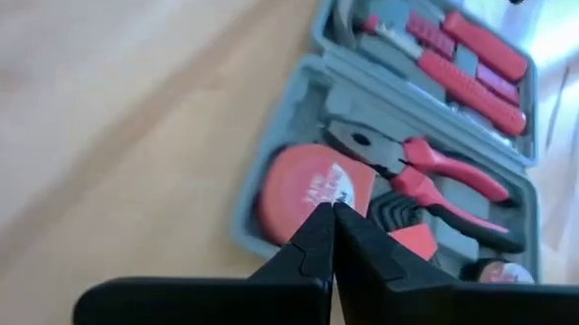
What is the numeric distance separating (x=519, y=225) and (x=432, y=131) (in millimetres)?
102

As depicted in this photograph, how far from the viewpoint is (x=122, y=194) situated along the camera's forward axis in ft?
0.53

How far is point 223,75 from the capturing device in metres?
0.20

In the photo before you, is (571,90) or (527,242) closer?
(527,242)

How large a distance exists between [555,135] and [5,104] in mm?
434

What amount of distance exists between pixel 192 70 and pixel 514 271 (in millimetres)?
247

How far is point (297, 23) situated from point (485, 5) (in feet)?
0.78

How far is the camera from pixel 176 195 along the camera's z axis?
0.555 ft

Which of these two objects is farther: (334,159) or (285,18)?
(285,18)

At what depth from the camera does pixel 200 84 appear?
7.62 inches

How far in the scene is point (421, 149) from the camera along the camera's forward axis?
8.58 inches

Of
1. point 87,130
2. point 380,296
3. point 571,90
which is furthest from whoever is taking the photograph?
point 571,90

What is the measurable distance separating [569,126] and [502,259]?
0.21m

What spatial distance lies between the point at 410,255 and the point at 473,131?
0.21 meters

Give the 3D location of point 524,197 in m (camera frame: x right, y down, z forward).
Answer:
(0.187, 0.028, 0.248)

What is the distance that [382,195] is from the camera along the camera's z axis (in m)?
0.20

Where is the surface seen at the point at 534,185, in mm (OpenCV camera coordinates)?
(217, 20, 276)

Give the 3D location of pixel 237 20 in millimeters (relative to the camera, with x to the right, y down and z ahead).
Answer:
(-36, -98, 218)

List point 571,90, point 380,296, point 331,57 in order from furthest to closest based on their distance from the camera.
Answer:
point 571,90 → point 331,57 → point 380,296

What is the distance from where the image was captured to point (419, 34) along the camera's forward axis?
24.5 centimetres

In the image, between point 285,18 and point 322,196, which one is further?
point 285,18

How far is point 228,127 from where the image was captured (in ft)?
0.63

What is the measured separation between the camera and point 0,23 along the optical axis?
165 millimetres
